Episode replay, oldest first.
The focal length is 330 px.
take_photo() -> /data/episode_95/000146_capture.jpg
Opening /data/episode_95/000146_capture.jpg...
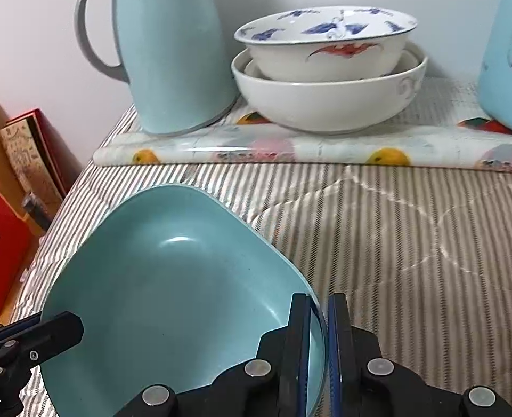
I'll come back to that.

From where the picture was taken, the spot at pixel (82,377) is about 13.9 centimetres away.
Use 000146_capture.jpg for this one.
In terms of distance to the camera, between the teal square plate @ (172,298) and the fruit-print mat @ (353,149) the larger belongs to the fruit-print mat.
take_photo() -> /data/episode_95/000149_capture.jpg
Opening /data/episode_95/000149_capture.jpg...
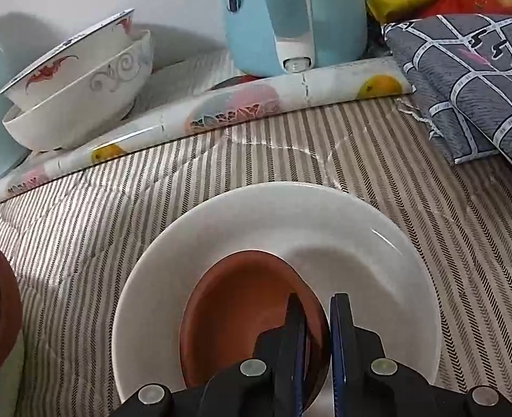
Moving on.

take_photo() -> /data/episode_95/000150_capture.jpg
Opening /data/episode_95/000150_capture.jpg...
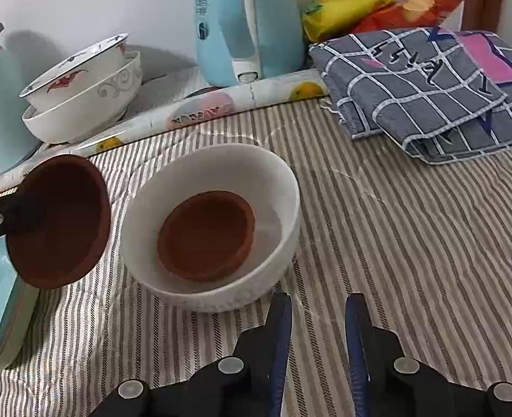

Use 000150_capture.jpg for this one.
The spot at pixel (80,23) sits 42.1 centimetres from the camera.
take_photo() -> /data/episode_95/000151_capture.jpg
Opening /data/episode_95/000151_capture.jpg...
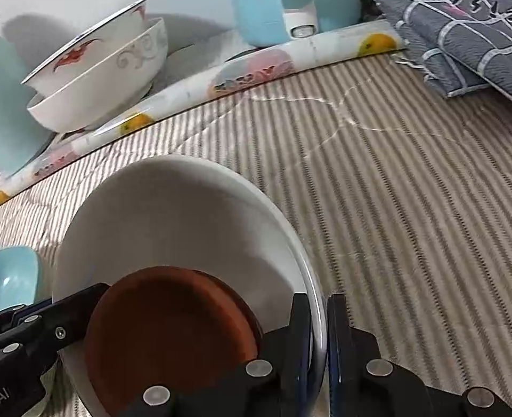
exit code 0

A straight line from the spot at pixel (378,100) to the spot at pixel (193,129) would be 16.3 centimetres long.
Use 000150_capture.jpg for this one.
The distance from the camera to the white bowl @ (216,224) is 22.8 centimetres.
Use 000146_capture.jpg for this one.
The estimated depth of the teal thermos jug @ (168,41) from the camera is 29.9 centimetres.
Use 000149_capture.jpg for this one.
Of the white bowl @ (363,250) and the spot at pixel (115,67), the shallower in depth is the white bowl @ (363,250).
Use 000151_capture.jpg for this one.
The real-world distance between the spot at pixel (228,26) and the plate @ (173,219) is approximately 38.7 centimetres.
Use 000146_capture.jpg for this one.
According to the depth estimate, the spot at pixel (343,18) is 33.8 centimetres from the camera.
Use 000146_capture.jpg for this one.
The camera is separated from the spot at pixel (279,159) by 29.7 centimetres.
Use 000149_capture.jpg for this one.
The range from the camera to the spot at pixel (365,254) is 12.3 centimetres.
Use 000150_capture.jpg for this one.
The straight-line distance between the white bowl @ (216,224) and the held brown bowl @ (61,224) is 10.6 centimetres.
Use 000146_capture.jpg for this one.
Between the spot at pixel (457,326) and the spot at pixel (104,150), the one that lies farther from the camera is the spot at pixel (104,150).
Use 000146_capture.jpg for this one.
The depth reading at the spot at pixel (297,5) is 35.4 centimetres.
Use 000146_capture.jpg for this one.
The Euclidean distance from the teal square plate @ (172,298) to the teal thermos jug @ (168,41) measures 26.0 centimetres.
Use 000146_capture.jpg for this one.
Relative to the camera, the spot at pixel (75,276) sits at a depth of 15.8 centimetres.
